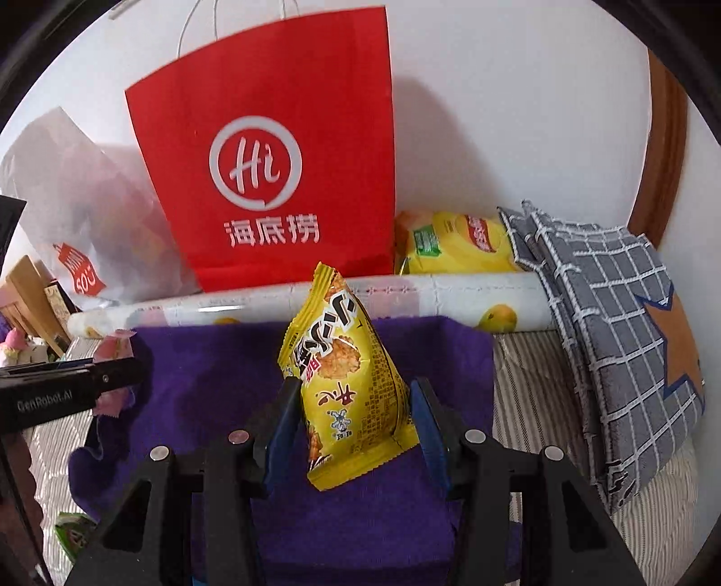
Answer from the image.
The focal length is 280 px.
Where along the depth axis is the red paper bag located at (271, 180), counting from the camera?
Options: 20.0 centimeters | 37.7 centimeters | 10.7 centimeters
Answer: 20.0 centimeters
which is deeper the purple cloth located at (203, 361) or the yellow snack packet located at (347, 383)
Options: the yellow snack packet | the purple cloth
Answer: the purple cloth
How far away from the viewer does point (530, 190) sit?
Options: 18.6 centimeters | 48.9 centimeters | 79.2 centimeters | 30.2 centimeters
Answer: 30.2 centimeters
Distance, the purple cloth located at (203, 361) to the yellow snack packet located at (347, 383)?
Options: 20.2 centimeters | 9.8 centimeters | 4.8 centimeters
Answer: 20.2 centimeters
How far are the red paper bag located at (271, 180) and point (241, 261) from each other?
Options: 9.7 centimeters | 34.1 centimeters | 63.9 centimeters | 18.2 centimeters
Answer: 9.7 centimeters
